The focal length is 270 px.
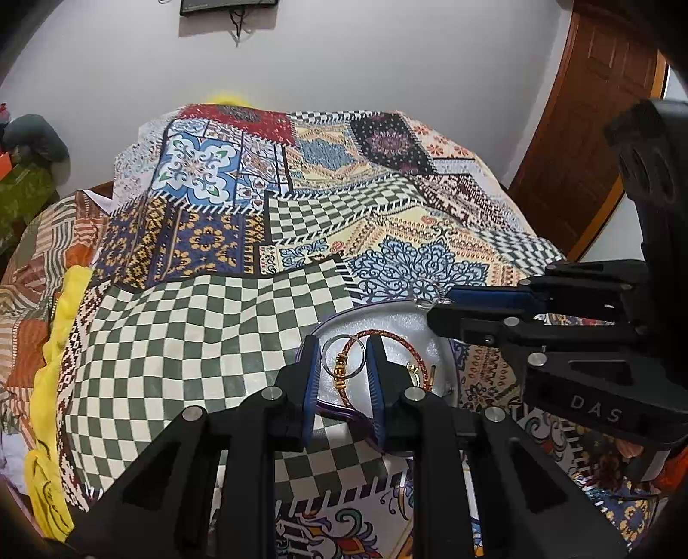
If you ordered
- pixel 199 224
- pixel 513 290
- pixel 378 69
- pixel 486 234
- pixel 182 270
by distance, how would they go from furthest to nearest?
pixel 378 69 > pixel 486 234 > pixel 199 224 > pixel 182 270 > pixel 513 290

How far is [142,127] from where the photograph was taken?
347 mm

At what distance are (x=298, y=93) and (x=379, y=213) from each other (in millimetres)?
1067

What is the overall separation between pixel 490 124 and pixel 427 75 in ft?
2.138

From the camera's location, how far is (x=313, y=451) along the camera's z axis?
0.136 meters

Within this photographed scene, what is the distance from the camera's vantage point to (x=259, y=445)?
56 mm

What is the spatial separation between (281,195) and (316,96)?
99.0cm

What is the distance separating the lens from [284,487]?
0.385 feet

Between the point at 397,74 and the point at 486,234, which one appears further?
the point at 397,74

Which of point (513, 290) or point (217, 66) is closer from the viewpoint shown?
point (513, 290)

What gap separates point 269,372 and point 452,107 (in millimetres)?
1665

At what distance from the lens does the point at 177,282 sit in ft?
0.675

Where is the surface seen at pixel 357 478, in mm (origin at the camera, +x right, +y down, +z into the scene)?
(8, 123, 127)

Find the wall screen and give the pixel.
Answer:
(227, 6)

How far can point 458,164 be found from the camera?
0.520m

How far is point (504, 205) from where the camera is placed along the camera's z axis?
46.4cm

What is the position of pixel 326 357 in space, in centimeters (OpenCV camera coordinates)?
(-1.1, 4.7, 14.9)

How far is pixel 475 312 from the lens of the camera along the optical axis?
0.113 meters
